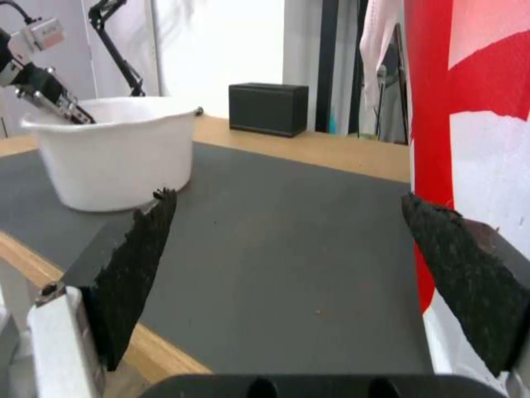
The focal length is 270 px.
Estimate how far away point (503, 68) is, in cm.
12.8
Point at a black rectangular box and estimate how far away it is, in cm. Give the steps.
Position in the image: (262, 108)
Endpoints: (229, 107), (306, 111)
Apparent span = √((306 - 229)² + (111 - 107)²) = 77 px
Physical span ≈ 22.6 cm
Distance = focal length · physical span / apparent span = 270 · 22.6 / 77 = 79.2 cm
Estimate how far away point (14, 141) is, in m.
0.657
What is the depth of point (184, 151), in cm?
41.4
